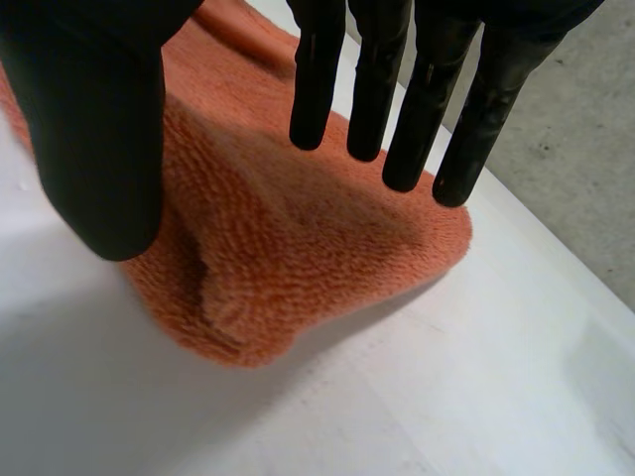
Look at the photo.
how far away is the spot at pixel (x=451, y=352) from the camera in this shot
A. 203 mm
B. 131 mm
A
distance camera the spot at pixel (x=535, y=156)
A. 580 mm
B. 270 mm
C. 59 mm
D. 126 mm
A
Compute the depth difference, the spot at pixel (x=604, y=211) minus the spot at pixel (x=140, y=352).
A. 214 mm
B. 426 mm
B
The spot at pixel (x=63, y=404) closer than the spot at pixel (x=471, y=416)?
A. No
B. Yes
B
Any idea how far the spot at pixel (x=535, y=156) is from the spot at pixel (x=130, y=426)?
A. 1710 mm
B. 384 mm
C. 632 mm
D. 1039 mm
C
